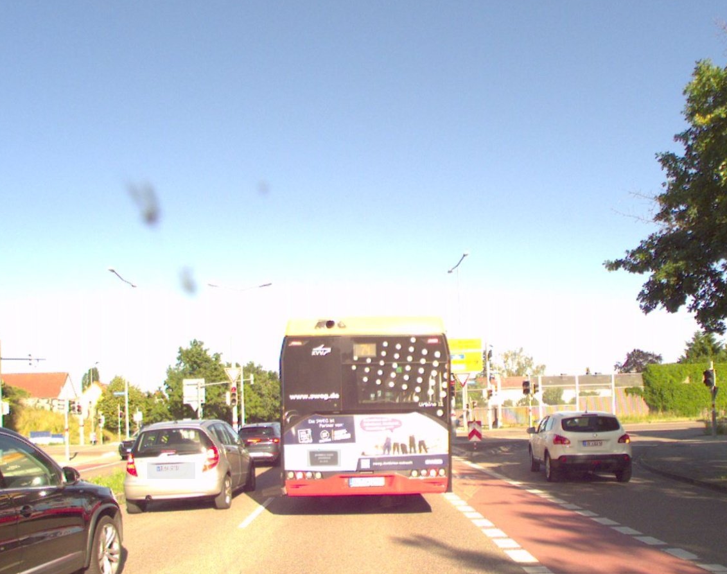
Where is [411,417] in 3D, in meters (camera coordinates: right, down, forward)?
(0.73, 1.90, 9.03)

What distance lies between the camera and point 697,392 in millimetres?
63464

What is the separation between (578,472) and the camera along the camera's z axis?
42.5 feet

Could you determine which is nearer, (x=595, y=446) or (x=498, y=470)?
(x=595, y=446)

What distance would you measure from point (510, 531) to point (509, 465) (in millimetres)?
10516

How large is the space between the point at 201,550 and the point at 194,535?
3.53 ft

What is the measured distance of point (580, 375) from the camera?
6449cm

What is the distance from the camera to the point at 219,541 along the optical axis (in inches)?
288

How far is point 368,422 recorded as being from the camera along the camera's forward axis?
9.18 m

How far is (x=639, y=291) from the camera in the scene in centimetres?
1487

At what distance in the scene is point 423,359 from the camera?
362 inches

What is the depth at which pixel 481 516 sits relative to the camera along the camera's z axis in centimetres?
877

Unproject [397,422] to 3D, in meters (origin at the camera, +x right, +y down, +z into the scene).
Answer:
(0.50, 1.96, 8.93)

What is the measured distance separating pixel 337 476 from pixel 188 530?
226 centimetres

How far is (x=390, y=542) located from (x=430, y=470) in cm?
191

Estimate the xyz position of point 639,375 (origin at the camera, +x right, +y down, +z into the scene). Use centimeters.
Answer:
(2911, 927, 6534)

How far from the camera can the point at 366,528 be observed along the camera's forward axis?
7.97m

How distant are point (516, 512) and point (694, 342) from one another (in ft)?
259

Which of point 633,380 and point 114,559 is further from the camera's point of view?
point 633,380

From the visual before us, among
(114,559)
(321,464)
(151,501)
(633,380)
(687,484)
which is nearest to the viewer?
(114,559)

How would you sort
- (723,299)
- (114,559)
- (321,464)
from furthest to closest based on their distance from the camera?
(723,299), (321,464), (114,559)

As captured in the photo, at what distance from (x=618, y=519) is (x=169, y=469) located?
7115mm

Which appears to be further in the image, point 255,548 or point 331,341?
point 331,341
